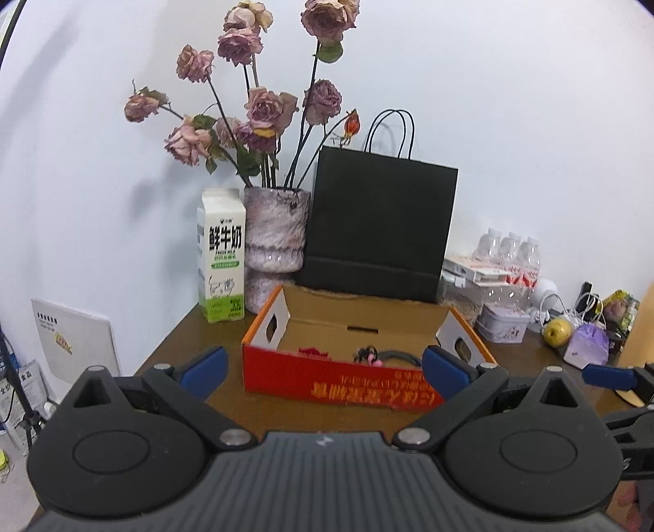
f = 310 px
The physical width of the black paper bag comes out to 25.0 centimetres.
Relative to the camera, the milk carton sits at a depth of 47.2 centimetres.
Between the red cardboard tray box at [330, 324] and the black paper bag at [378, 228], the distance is 19.7 centimetres.
